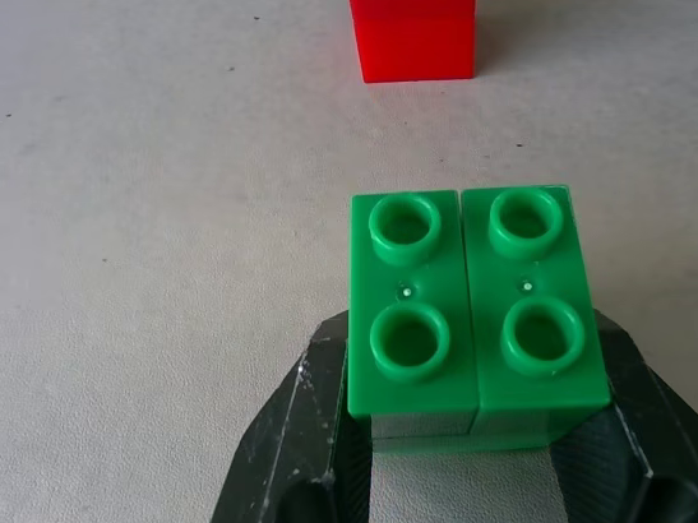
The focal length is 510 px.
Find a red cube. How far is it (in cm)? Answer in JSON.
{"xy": [411, 32], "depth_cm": 13.8}
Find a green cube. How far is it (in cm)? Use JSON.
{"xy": [479, 316], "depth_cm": 6.9}
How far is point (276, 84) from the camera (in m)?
0.154
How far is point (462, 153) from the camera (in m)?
0.138
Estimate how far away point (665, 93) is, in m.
0.143
